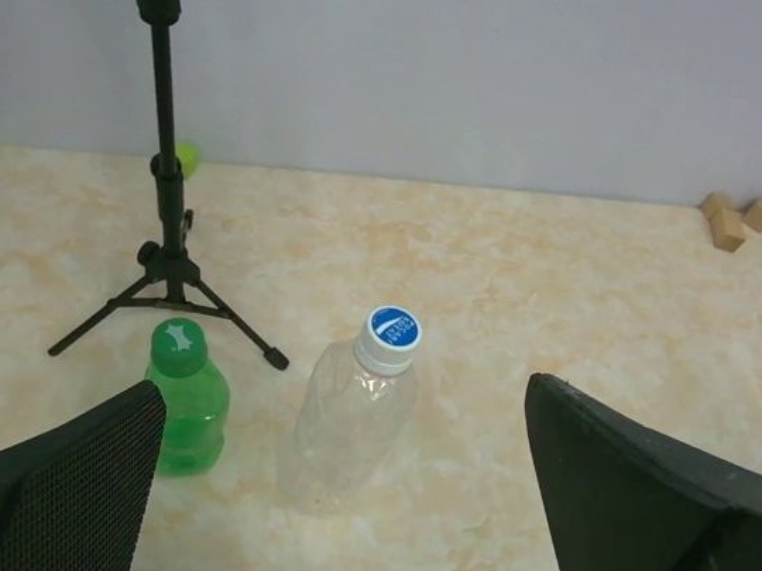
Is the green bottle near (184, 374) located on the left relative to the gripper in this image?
Yes.
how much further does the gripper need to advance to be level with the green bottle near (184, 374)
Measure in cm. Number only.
11.6
